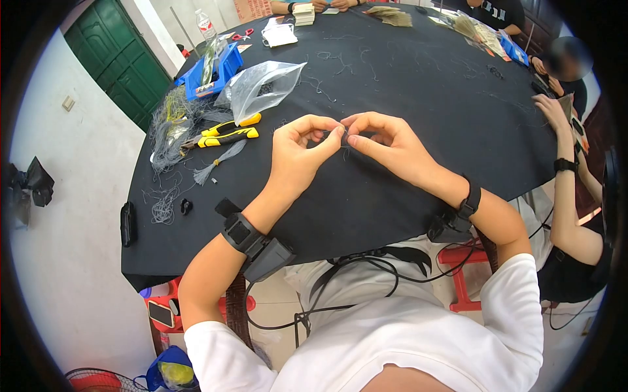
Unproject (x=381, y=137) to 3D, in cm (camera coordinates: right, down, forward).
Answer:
(9.8, -8.6, 27.0)

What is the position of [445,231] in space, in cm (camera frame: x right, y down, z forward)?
(16.0, 4.2, 20.1)

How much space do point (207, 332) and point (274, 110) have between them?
1.291 ft

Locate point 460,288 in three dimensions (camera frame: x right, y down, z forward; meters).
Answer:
(0.702, 0.436, 0.687)

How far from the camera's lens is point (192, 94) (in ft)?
1.332

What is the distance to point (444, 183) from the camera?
198 millimetres

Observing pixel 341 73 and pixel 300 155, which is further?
pixel 341 73

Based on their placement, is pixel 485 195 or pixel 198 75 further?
pixel 198 75

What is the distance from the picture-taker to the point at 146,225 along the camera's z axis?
316 mm

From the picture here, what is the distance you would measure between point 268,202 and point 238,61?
19.18 inches

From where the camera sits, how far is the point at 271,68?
291mm

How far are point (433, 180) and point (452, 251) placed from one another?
89.2 centimetres

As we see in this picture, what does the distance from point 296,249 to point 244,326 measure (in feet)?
0.620

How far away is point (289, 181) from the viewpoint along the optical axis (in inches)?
8.59

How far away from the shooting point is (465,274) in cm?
77.6

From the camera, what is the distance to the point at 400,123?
202 mm

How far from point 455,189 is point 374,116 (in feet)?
0.434

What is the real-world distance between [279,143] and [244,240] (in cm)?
11.9

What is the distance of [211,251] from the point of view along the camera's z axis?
0.697ft

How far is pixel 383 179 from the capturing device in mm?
273
